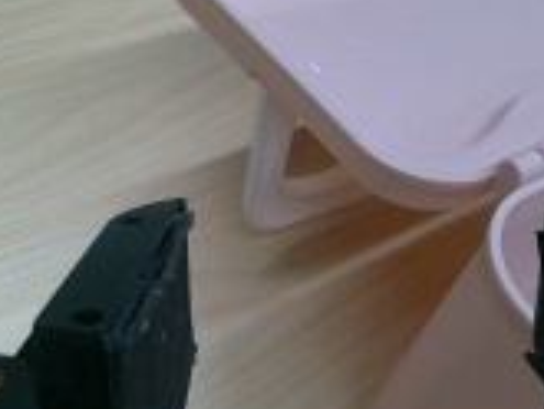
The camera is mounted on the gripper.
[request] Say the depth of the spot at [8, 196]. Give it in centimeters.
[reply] Around 30.5 cm.
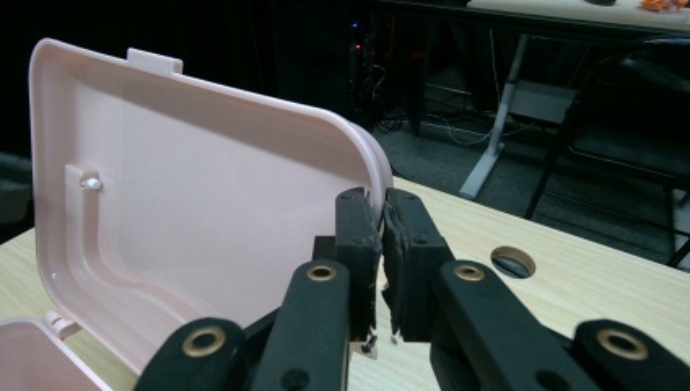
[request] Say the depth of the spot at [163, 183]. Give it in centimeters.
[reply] Around 19.5 cm.
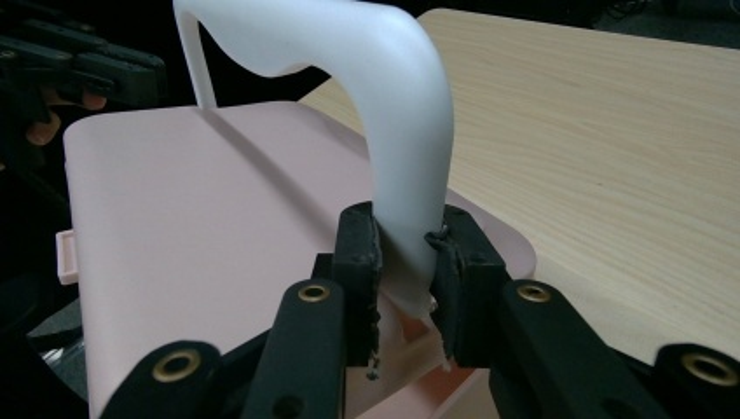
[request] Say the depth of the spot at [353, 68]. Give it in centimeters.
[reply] Around 7.8 cm.
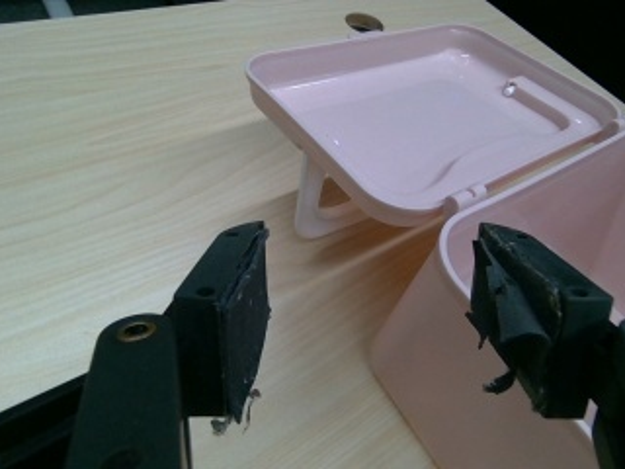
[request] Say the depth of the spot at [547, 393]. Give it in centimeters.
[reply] Around 7.3 cm.
